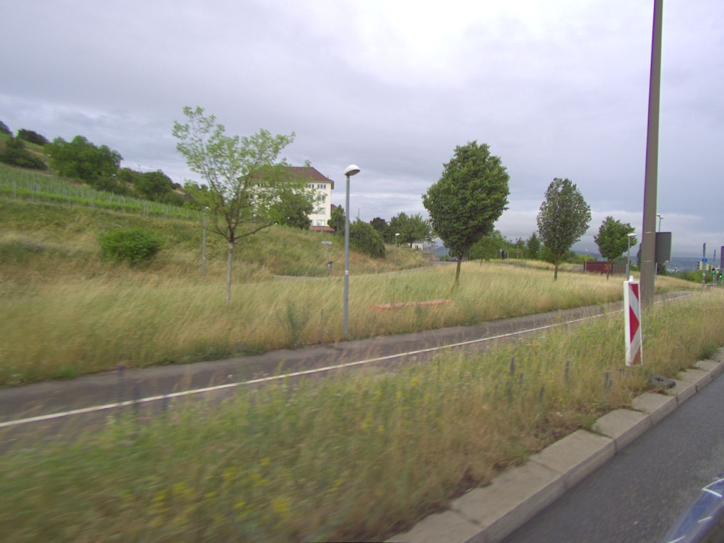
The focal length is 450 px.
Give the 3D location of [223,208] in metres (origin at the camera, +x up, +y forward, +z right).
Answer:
(1.67, 12.38, -3.83)

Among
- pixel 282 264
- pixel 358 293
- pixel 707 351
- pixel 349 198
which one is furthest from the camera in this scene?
pixel 282 264

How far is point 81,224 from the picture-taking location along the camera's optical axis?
29.3 meters

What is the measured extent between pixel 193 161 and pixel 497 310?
36.6 feet

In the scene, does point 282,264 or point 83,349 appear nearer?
point 83,349

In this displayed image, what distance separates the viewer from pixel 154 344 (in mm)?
8090

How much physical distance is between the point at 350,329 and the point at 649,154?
10.6m

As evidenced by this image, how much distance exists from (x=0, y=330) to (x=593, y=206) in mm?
32537

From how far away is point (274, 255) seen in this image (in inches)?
1411

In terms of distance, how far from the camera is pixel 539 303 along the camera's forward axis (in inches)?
736

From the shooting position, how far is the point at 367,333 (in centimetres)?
1143

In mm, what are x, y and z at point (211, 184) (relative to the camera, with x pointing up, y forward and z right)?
(2340, 12504, -4214)

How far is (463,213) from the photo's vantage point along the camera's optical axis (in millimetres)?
20404

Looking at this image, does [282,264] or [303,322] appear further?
[282,264]

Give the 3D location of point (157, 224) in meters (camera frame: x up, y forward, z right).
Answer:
(3.49, 34.01, -15.59)

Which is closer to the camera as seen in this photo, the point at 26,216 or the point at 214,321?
the point at 214,321

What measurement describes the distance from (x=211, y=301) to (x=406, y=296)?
771 cm

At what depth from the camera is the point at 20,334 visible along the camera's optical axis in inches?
294

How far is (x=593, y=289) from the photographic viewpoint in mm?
25637

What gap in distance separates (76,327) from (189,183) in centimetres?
592

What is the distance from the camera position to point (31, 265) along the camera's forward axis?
19.2m

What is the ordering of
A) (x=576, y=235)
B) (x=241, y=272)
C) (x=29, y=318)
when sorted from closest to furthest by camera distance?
(x=29, y=318) → (x=241, y=272) → (x=576, y=235)

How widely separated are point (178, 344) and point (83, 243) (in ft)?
61.5
